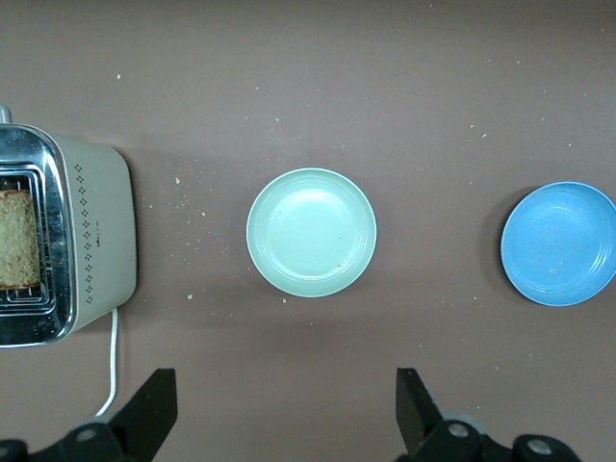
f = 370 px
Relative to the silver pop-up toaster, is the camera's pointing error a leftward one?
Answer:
no
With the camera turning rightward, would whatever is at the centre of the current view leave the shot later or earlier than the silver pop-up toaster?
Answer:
later
